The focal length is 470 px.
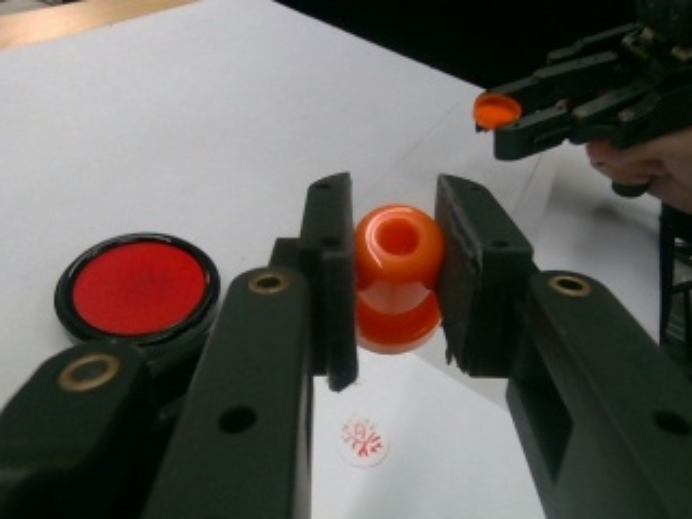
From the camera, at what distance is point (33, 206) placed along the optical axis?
9.98 inches

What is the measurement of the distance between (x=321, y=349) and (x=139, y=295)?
15.8 cm

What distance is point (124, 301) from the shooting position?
0.208m

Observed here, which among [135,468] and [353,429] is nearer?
[135,468]

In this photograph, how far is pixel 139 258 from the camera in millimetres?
226

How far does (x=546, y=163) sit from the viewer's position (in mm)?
399

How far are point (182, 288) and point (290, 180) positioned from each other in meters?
0.122

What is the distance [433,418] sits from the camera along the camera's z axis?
208 mm

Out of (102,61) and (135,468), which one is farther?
(102,61)

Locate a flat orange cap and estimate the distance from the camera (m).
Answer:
[496, 111], 0.270 m

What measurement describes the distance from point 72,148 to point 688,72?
0.357 metres

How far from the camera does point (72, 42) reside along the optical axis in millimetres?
389

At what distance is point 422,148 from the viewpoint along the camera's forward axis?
37.6 cm

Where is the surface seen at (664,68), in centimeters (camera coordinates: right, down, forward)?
(17.1, -10.3, 24.5)

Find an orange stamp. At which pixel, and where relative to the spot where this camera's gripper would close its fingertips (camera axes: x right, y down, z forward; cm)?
(396, 269), offset (0.2, 0.7, -1.2)

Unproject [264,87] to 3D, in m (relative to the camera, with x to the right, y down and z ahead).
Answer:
(-0.068, -0.146, 0.399)

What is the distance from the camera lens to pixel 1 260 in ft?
0.739

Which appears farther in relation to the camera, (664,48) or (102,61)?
(102,61)
